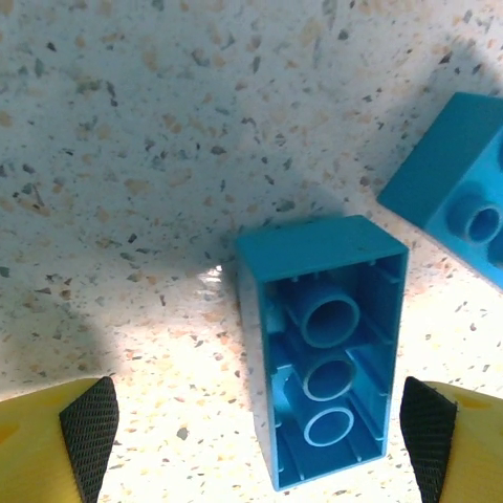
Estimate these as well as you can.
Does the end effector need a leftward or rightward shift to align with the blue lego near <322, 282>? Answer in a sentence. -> Relative to the end effector, the blue lego near <322, 282> falls on the right.
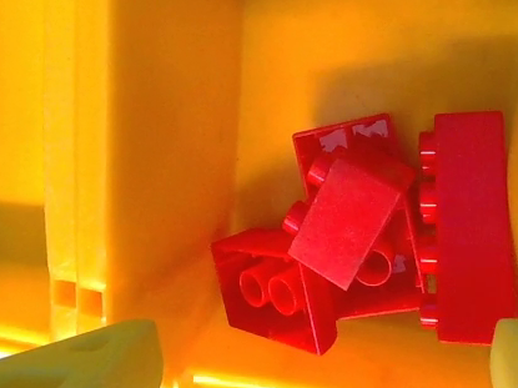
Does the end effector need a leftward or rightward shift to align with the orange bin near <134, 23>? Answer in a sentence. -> Relative to the end effector, the orange bin near <134, 23> falls on the left.
